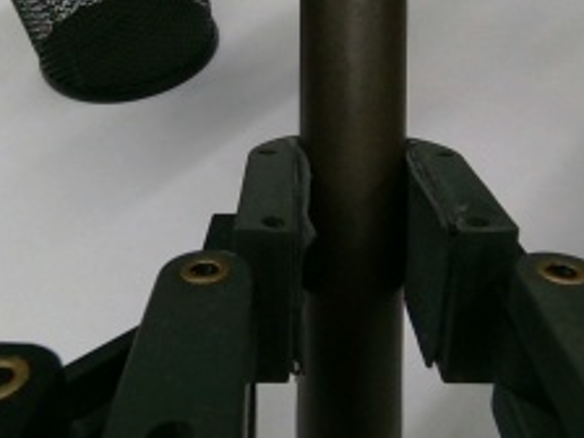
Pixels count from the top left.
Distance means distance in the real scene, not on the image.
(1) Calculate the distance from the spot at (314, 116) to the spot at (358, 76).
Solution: 0.4 inches
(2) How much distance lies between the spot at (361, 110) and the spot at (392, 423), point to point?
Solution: 1.9 inches
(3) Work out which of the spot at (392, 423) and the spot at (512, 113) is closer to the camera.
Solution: The spot at (392, 423)
